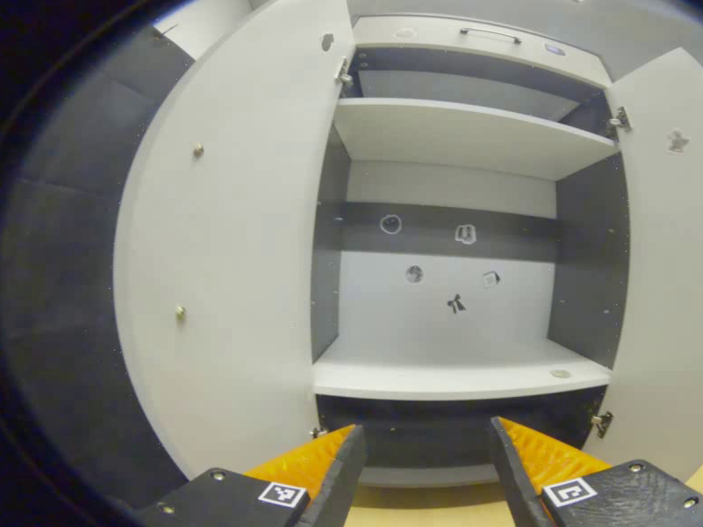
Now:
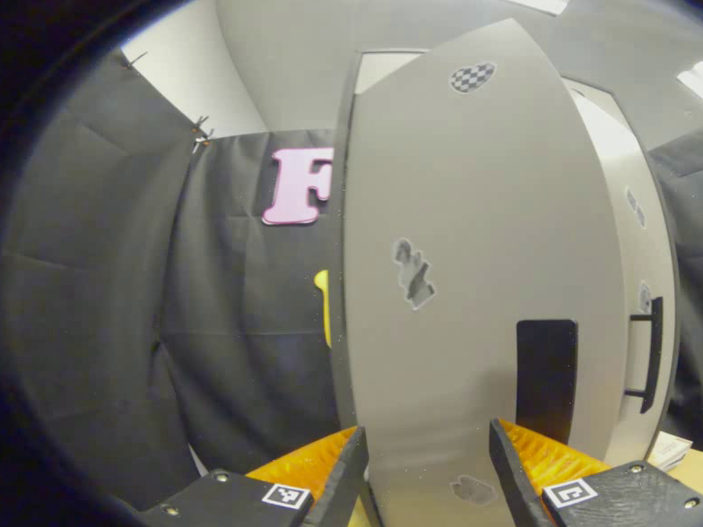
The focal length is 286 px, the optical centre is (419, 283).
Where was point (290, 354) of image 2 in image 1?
hidden
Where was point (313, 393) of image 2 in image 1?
hidden
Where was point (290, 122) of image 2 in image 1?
hidden
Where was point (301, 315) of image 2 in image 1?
hidden
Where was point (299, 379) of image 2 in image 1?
hidden
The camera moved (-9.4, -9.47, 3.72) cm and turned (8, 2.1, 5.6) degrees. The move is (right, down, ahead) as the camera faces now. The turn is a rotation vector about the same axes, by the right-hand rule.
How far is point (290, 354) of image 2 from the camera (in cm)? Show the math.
Same point in image 1: hidden, so can't triangulate
Depth ≈ 77.8 cm
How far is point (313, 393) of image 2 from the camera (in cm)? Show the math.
Same point in image 1: hidden, so can't triangulate
Depth ≈ 76.4 cm
